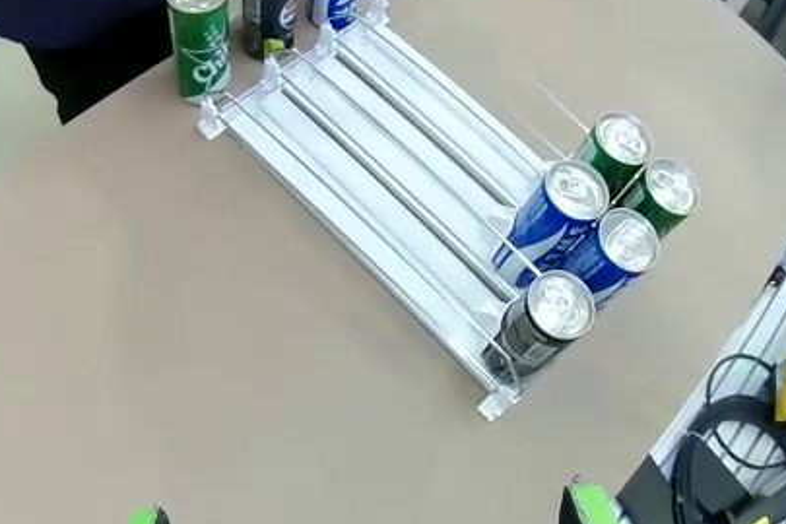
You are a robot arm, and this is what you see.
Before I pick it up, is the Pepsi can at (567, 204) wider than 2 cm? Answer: yep
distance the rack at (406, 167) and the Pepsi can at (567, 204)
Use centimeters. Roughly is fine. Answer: about 19 cm
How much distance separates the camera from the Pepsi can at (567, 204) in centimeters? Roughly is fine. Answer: about 49 cm
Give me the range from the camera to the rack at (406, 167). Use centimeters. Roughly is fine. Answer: about 65 cm
